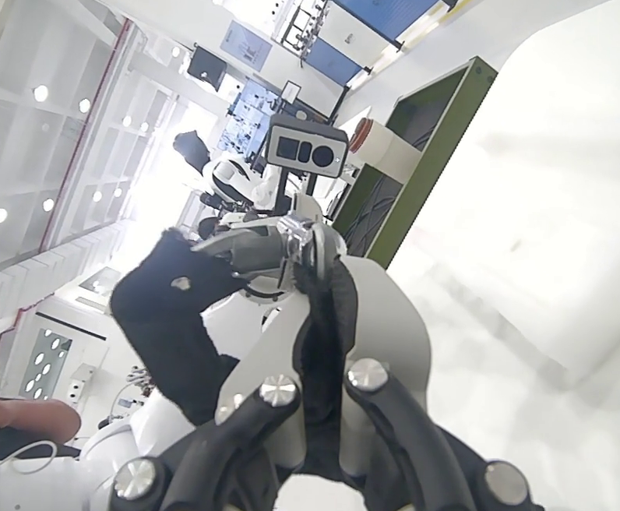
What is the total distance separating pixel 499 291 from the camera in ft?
0.912

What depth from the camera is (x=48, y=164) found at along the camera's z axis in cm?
583.9

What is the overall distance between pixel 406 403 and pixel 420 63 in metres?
4.329

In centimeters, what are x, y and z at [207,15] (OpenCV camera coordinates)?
(-129.0, -301.9, 493.6)

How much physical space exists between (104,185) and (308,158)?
24.184 ft

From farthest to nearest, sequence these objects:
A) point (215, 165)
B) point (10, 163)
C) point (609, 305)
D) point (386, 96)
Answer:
point (10, 163) > point (386, 96) > point (215, 165) > point (609, 305)

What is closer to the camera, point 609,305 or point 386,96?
point 609,305

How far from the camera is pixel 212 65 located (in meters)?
5.507

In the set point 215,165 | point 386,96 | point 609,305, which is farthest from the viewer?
point 386,96

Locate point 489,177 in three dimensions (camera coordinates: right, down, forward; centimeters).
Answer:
(19.5, -8.4, 40.4)

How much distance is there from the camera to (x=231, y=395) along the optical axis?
0.281ft

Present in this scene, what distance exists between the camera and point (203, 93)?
625.2 centimetres

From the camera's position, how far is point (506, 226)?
0.346m

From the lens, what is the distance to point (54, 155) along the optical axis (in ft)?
19.295

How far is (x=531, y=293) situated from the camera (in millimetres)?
285

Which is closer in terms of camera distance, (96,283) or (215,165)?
(215,165)

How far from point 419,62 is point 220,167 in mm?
2683

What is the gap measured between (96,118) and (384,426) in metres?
7.296

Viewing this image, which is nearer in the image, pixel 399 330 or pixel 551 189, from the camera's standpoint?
pixel 399 330

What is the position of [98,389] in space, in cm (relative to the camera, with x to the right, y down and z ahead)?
(-365.3, 229.6, 624.3)

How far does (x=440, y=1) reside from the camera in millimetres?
3717

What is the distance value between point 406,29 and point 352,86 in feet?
6.029

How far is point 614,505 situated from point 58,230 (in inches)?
304.48
